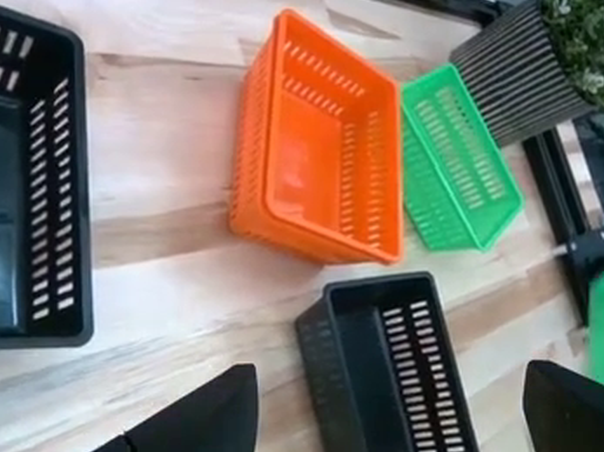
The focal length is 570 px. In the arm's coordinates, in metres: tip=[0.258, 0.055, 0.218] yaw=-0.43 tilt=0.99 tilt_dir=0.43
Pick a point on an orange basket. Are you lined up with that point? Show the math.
Orange basket: at (317, 206)
Going straight down, the gripper lands at: (21, 447)
Gap right in the picture: about 0.177 m
Gap up in the picture: about 0.189 m
Picture right, in the arm's axes = (cos(yaw), sin(yaw)) = (cos(-0.43), sin(-0.43)) = (0.909, -0.417)
Picture up, in the arm's axes = (-sin(yaw), cos(yaw)) = (0.417, 0.909)
Move = gap right * picture right + gap up * picture up = 0.177 * (0.909, -0.417) + 0.189 * (0.417, 0.909) = (0.240, 0.098) m
Goal = tip + move = (0.258, 0.055) + (0.240, 0.098) = (0.498, 0.153) m
Distance to move = sqrt(0.240^2 + 0.098^2) = 0.259 m
Lined up (within 0.02 m)? 0.259 >= 0.02, so no
